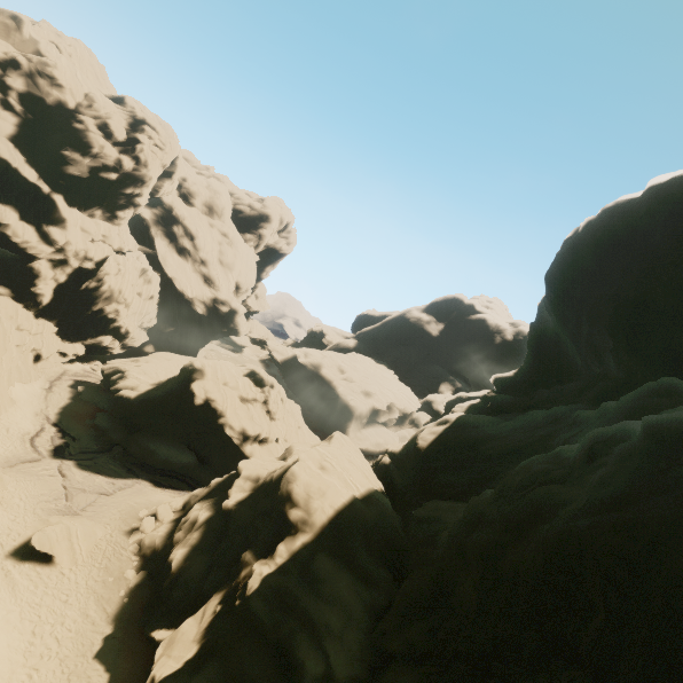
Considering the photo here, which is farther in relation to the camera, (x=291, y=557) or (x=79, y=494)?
(x=79, y=494)

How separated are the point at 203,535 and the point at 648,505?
24733 millimetres

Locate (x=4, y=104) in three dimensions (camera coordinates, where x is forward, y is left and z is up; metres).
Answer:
(45.42, 41.86, 29.18)

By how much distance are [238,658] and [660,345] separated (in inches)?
1260

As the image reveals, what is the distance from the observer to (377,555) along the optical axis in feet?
75.9

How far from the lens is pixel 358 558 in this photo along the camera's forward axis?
22.1m

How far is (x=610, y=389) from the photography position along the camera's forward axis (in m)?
29.8

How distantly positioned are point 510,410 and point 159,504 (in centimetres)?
3608

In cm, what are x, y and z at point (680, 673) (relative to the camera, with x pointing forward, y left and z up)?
(900, -836, -823)

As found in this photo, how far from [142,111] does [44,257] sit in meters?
28.8

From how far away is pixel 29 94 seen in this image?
1854 inches

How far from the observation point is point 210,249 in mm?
78682

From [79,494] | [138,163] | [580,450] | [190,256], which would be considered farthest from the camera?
[190,256]

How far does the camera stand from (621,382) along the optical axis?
29.5m

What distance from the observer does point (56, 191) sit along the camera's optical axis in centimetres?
4710

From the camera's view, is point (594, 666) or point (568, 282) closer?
point (594, 666)

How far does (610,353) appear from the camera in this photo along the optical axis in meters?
32.5

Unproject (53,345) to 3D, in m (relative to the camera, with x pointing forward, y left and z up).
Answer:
(47.50, 38.04, -0.63)

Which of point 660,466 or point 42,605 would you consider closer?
point 660,466

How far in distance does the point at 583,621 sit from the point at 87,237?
61423mm

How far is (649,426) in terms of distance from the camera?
12.3 metres

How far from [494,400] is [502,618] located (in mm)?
30130

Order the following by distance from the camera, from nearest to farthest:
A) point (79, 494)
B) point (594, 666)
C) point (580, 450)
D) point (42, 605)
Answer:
point (594, 666), point (580, 450), point (42, 605), point (79, 494)
